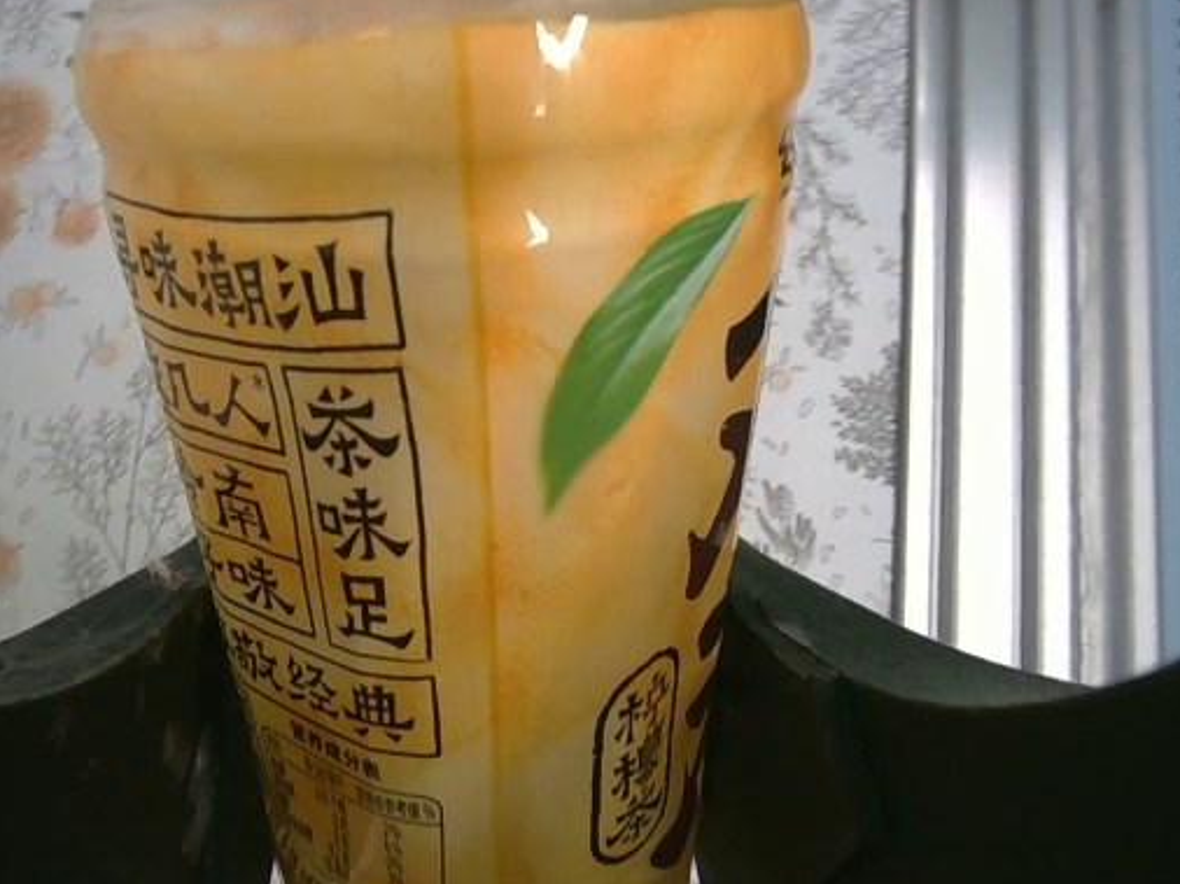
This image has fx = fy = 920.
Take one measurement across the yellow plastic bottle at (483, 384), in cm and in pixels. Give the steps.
Real size ~ 5.4 cm
Edges: (157, 384), (759, 384)
Size in pixels = 759 - 157 = 602 px
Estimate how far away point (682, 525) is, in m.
0.082
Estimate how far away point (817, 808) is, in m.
0.074
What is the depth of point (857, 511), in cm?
33.5
